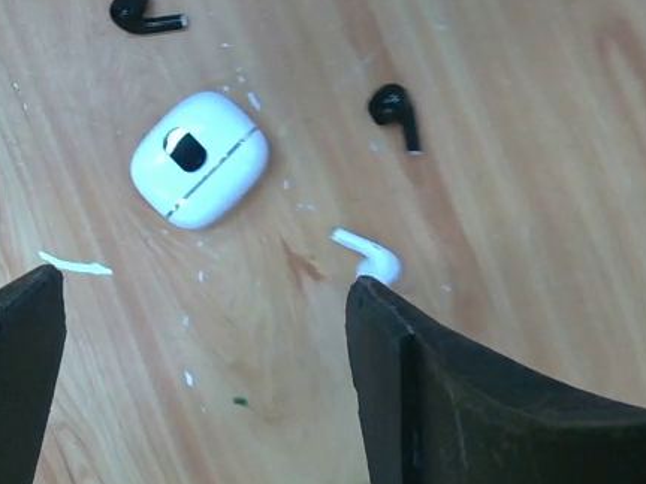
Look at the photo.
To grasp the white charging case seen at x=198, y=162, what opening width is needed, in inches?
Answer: 2.1
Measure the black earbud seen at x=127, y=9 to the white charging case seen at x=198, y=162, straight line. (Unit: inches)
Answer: 2.8
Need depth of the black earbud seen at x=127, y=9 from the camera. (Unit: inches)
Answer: 10.5
